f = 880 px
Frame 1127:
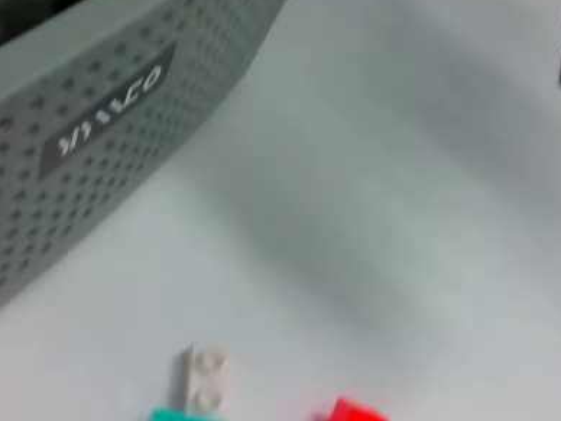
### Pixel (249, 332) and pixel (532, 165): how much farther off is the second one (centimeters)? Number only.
11.5

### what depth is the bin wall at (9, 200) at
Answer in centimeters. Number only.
23.9

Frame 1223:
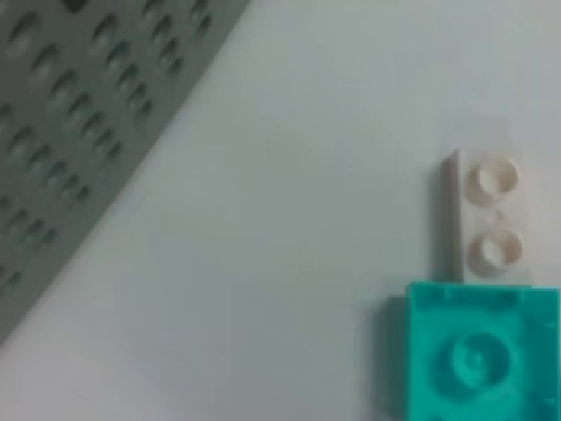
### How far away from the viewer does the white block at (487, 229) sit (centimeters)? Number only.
19.8

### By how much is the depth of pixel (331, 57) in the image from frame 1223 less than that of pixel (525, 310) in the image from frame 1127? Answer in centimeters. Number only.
19.9

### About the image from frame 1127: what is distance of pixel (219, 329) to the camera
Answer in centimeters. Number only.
34.7

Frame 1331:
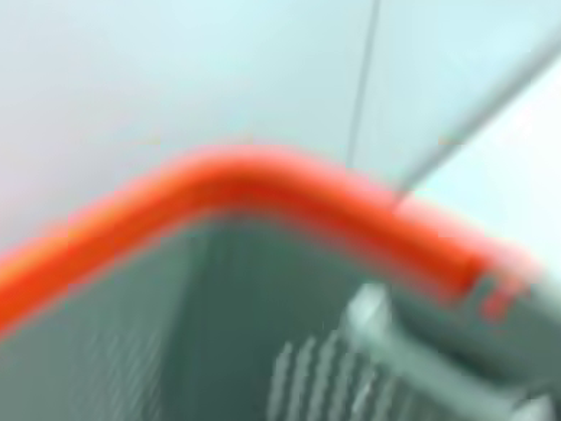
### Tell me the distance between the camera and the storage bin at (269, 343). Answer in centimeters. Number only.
39.7

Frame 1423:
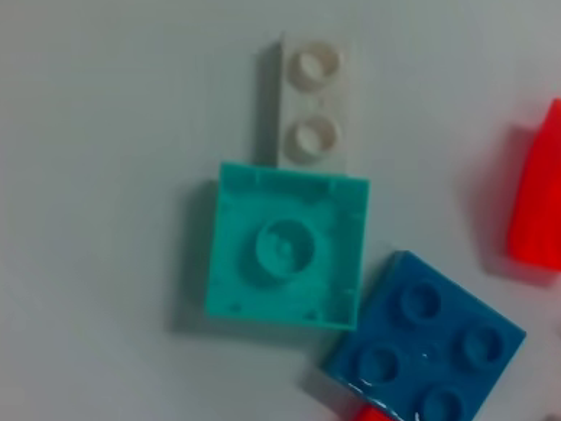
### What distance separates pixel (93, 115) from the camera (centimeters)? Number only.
19.2

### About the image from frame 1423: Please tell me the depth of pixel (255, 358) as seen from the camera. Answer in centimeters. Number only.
19.2

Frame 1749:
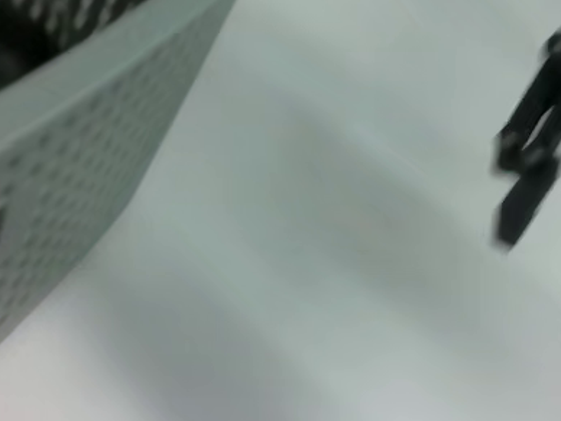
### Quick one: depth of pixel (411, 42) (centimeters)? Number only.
55.0

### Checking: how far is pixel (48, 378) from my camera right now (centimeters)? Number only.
30.8

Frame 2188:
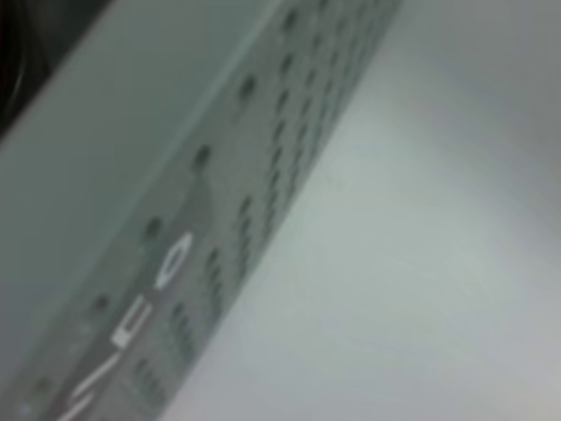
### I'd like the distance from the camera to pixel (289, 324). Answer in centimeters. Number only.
21.3

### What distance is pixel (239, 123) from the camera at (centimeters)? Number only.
10.7

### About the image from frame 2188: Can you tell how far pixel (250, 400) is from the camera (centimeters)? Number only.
20.7

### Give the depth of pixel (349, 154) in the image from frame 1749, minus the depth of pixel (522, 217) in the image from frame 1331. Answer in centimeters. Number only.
-15.9

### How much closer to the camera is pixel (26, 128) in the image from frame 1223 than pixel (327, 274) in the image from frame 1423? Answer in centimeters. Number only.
6.1

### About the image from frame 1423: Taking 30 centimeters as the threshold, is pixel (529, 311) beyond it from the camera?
nope

